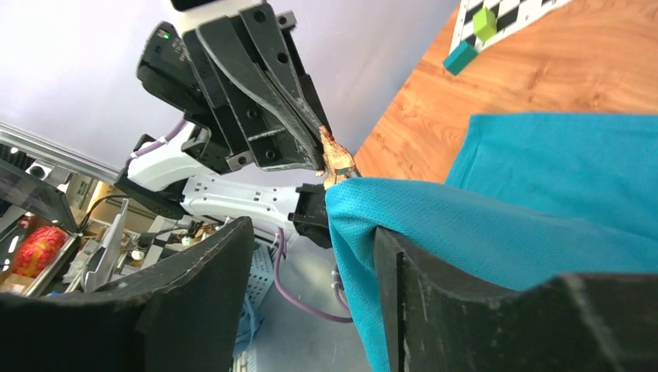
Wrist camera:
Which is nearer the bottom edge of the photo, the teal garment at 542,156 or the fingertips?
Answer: The fingertips are nearer the bottom of the photo than the teal garment at 542,156.
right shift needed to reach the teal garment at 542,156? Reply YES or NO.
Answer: YES.
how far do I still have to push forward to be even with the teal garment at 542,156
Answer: The teal garment at 542,156: 18 cm.
